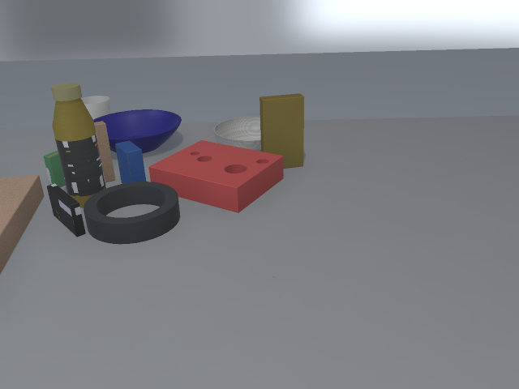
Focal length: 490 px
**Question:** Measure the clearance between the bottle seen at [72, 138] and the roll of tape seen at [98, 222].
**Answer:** Roughly 15 mm.

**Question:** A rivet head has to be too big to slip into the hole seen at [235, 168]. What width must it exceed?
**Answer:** Roughly 28 mm.

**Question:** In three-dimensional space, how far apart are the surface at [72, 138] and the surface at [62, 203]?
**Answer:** Roughly 75 mm.

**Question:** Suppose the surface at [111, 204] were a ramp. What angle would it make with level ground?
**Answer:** Roughly 90 deg.

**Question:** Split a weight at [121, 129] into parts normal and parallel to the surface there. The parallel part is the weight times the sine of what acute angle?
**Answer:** Roughly 42 deg.

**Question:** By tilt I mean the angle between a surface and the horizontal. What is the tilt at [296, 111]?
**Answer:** Roughly 90 deg.

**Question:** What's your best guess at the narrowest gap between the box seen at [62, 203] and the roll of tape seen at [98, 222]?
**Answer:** Roughly 3 mm.

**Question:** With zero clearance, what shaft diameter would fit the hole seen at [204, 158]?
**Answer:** Roughly 20 mm.

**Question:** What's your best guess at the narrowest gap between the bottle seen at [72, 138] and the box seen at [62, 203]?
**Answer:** Roughly 18 mm.

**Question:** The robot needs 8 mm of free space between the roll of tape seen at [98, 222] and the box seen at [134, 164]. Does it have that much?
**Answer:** Yep.

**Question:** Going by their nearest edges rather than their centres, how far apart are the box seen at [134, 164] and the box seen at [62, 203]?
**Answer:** Roughly 84 mm.

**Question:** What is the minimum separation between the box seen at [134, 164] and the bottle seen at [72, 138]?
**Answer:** Roughly 27 mm.

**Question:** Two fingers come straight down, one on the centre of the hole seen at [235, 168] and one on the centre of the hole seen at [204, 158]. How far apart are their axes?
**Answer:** Roughly 54 mm.

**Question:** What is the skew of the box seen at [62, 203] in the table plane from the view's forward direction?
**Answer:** Roughly 41 deg.

